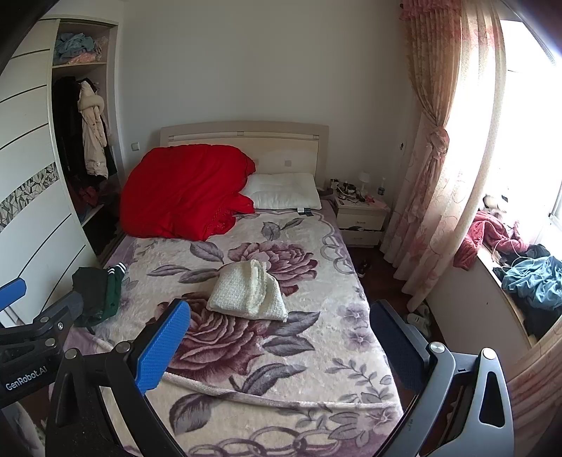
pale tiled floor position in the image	Not found
the point at <380, 159> vs the point at <210, 175> nearer	point at <210, 175>
sensor-to-point at <204, 194> distance (m)	1.44
distance between the nightstand located at <362, 218> and the point at <371, 164> (m)	0.56
